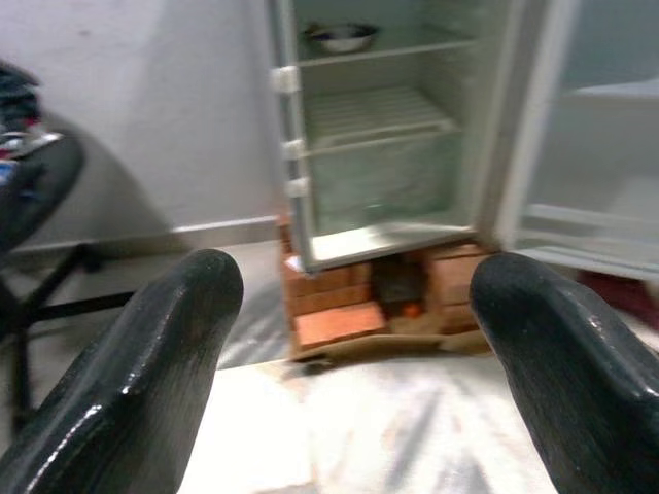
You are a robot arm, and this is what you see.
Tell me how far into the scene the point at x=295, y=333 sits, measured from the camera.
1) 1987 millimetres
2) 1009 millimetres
2)
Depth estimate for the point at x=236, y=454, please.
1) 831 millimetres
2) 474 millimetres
1)
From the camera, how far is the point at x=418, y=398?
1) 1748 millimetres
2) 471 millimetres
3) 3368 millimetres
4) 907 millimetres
4)
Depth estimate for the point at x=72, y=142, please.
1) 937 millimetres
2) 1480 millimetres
1)
